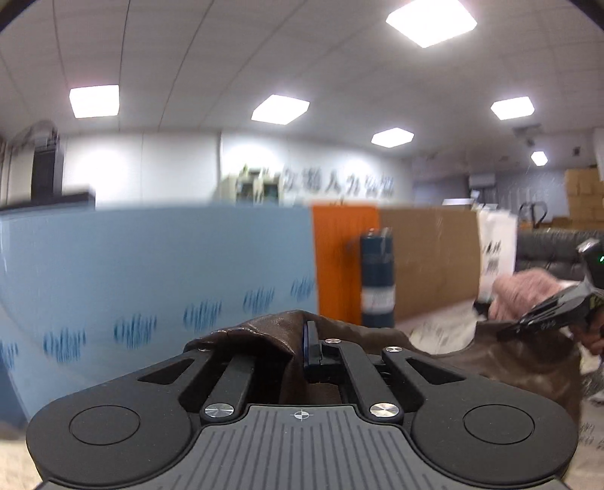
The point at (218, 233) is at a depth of 34 cm.
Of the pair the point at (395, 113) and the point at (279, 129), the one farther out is the point at (279, 129).
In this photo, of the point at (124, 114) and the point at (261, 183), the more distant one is the point at (261, 183).
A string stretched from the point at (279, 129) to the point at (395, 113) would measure 175 cm.
